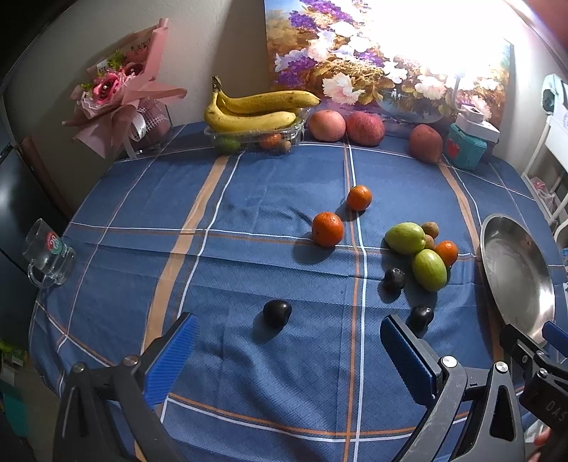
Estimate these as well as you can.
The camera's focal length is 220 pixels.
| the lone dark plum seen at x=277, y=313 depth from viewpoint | 0.20 metres. |
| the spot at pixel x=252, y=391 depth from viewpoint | 0.18 metres. |
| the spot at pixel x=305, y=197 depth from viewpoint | 0.31 metres. |
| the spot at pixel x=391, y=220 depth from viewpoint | 0.28 metres. |
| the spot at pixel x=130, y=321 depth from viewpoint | 0.22 metres. |
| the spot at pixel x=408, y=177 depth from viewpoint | 0.33 metres. |
